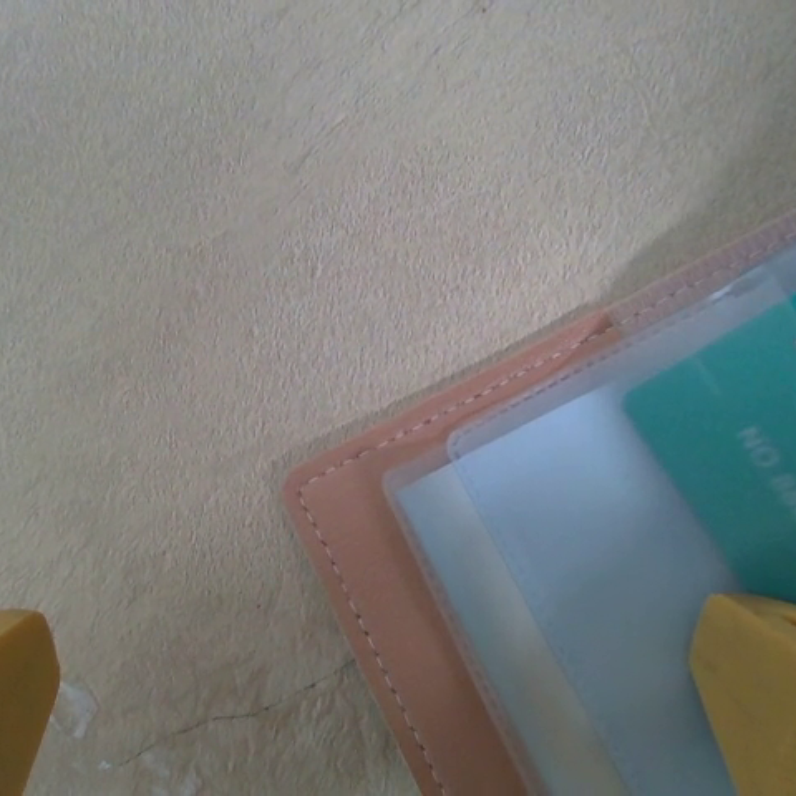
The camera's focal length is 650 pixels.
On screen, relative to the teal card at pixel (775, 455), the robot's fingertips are lower.
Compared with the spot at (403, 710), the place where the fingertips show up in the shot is higher.
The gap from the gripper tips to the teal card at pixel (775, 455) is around 61 mm.
